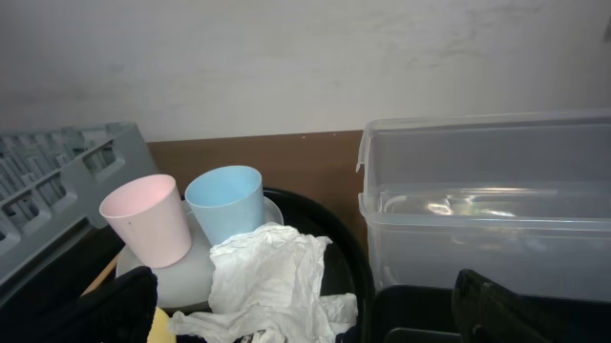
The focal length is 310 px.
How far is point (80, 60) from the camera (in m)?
0.646
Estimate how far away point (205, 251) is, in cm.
36.0
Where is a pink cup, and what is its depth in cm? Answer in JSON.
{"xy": [135, 219], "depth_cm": 29.2}
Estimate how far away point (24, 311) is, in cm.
31.4
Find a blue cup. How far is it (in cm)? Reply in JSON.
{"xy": [223, 194], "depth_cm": 34.5}
